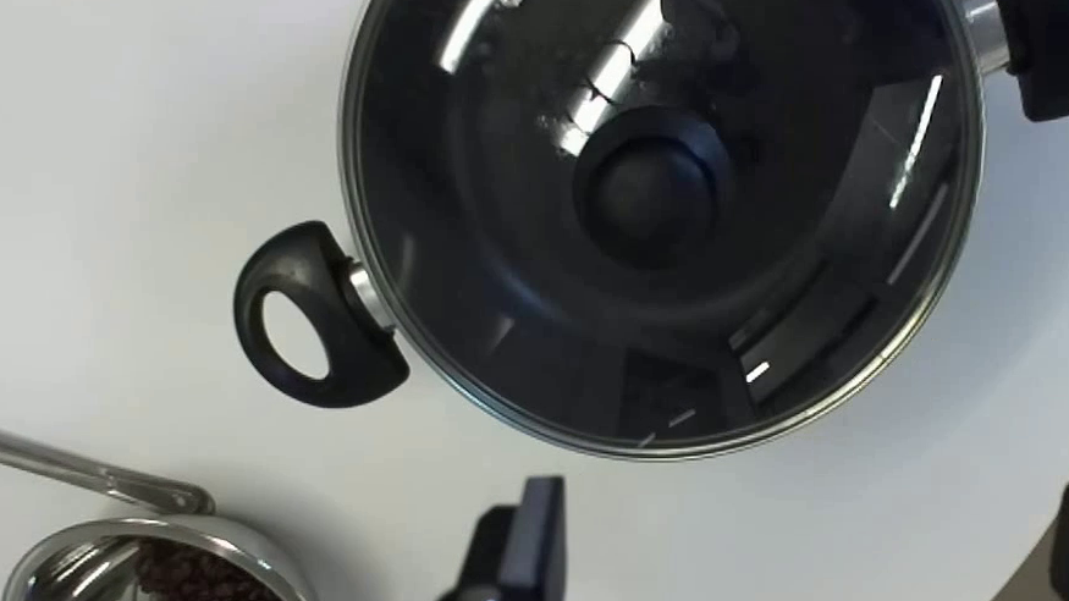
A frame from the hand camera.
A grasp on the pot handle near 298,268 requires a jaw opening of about 0.054 metres.
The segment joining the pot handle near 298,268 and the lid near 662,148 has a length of 0.173 metres.
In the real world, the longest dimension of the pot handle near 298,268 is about 0.077 metres.
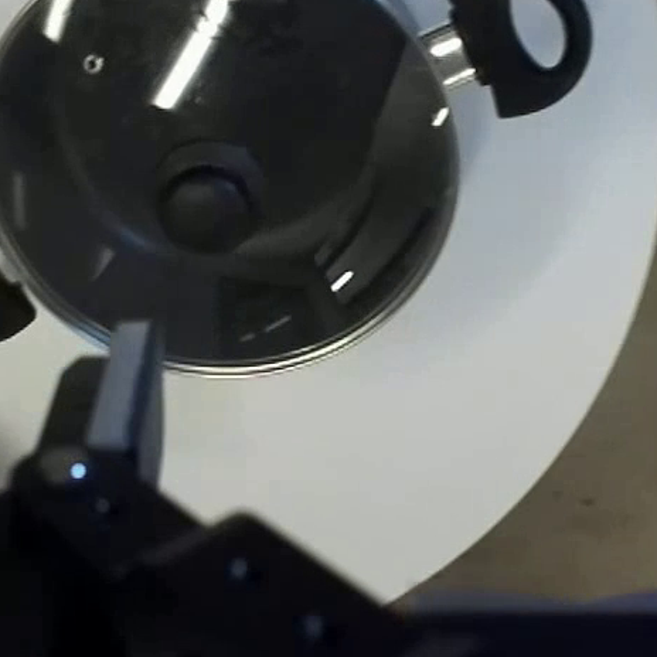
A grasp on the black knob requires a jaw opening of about 0.047 metres.
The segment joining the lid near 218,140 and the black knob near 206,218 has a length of 0.045 metres.
